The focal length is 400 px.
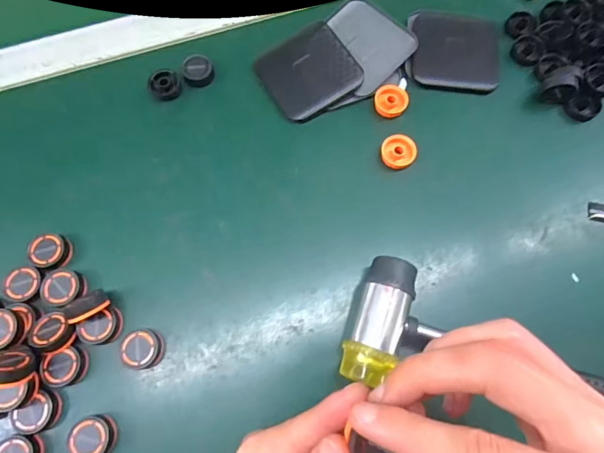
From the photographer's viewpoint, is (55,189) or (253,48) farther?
(253,48)

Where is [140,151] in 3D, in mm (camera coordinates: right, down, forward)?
(-125, -58, 309)

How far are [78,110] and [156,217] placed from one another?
0.377ft

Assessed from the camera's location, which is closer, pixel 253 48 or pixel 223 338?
pixel 223 338

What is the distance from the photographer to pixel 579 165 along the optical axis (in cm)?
31.2

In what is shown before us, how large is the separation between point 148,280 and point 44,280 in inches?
2.65

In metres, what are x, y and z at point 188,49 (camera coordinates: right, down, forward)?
(-0.096, -0.151, 0.340)

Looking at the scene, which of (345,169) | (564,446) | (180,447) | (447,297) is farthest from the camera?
(345,169)

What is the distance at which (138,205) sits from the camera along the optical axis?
0.299 meters

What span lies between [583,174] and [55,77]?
429 mm

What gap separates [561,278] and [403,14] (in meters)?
0.247

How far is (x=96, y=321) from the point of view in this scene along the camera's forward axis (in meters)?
0.261

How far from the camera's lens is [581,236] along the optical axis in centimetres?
29.5

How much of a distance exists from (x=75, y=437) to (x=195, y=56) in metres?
0.282

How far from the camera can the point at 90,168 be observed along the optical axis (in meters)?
0.306

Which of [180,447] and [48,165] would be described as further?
[48,165]

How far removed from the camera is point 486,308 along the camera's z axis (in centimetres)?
27.9

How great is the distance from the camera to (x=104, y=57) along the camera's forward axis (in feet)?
1.096

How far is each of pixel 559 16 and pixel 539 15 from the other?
15 millimetres

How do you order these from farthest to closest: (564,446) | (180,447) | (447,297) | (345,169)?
(345,169)
(447,297)
(180,447)
(564,446)

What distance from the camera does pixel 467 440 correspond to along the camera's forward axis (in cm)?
13.6

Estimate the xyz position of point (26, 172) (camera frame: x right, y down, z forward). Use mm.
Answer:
(-209, -41, 304)

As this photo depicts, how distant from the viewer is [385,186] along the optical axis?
30.7 centimetres
